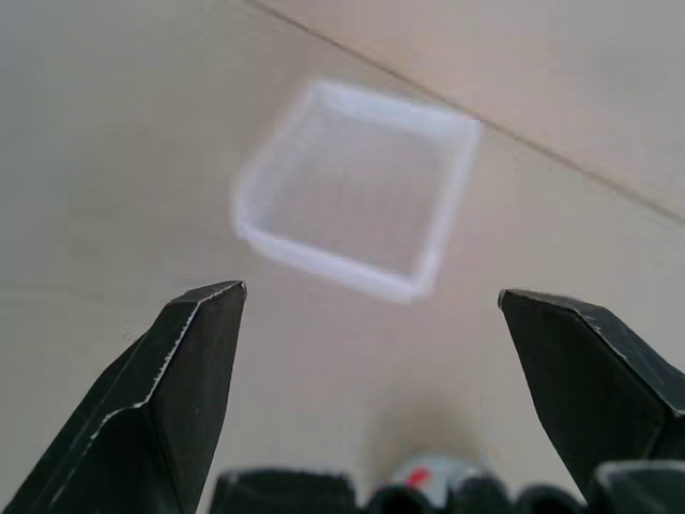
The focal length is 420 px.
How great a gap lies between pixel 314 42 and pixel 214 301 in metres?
0.339

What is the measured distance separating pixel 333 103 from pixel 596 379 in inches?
11.15

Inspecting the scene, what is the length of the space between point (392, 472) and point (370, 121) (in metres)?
0.228

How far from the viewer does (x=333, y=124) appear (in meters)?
0.299

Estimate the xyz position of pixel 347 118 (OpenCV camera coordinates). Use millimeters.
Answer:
(6, -100, 305)

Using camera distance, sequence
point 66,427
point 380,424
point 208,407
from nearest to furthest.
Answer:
point 66,427 → point 208,407 → point 380,424

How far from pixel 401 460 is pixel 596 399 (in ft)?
0.427

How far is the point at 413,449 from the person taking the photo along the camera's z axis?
7.26 inches

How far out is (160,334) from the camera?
6.8 centimetres

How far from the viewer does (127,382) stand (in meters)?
0.060

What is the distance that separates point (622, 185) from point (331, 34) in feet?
0.855

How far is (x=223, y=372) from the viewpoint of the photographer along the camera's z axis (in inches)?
3.45

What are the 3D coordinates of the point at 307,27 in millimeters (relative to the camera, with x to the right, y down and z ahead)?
(-28, -205, 374)

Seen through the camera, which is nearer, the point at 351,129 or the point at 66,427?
the point at 66,427

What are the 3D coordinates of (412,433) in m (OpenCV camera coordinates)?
(0.033, 0.078, 0.188)

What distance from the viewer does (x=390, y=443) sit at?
0.609 feet

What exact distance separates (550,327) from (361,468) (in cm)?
12.7

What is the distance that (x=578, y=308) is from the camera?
3.01 inches

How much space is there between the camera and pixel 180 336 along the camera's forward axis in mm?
68

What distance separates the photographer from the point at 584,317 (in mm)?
73

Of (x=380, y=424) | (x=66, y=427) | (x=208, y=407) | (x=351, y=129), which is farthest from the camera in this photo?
(x=351, y=129)

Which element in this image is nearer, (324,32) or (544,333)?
(544,333)

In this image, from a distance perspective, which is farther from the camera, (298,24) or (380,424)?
(298,24)
